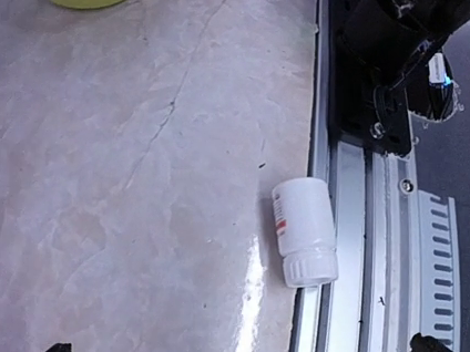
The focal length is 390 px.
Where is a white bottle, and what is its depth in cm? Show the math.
Pixel: (302, 203)
Edges: (277, 236), (334, 228)
Apparent size = √((334 - 277)² + (236 - 228)²) = 58 px
Actual size ≈ 3.3 cm
Distance from the camera = focal length · actual size / apparent size = 390 · 3.3 / 58 = 22.2 cm
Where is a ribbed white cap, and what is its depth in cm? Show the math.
Pixel: (312, 267)
Edges: (284, 270), (337, 265)
Apparent size = √((337 - 284)² + (270 - 265)²) = 53 px
Actual size ≈ 2.9 cm
Distance from the camera = focal length · actual size / apparent size = 390 · 2.9 / 53 = 21.3 cm
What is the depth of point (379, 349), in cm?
21.5
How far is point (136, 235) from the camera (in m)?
0.209
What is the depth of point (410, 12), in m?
0.235
